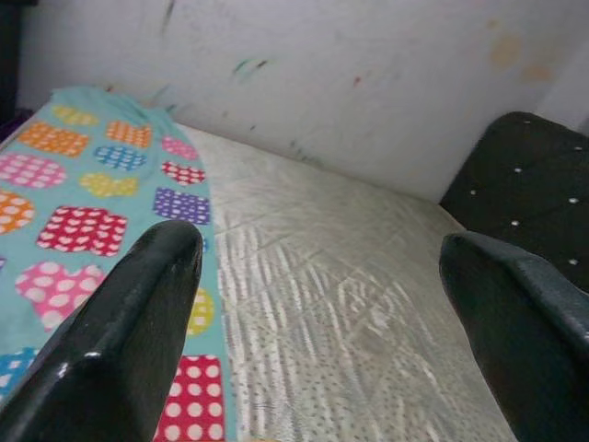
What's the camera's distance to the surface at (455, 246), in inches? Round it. 4 in
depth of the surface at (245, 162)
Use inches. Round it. 51 in
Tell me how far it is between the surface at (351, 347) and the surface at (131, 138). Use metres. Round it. 0.82 m
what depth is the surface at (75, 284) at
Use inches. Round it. 23 in
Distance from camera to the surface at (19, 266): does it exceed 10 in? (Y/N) Y
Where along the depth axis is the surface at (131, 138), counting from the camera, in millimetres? 1053 mm
